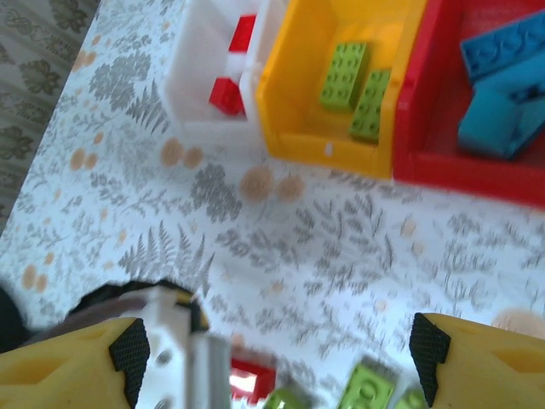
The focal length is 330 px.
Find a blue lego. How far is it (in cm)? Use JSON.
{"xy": [502, 47], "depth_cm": 25.0}
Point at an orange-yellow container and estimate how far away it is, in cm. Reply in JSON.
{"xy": [283, 110], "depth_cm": 31.1}
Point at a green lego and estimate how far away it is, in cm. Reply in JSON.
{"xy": [341, 89], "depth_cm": 31.0}
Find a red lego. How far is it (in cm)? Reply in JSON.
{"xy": [244, 27], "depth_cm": 38.9}
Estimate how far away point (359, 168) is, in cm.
27.6
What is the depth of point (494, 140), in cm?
21.0
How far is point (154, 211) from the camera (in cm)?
42.6
